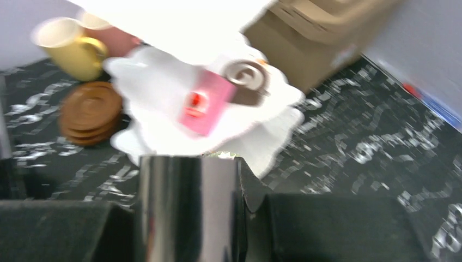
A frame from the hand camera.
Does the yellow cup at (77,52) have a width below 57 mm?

no

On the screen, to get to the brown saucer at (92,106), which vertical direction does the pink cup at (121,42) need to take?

down

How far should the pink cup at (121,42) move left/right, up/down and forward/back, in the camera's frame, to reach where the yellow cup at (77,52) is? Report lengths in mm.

63 mm to the left / 33 mm down / 39 mm back

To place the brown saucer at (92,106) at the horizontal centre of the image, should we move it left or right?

right

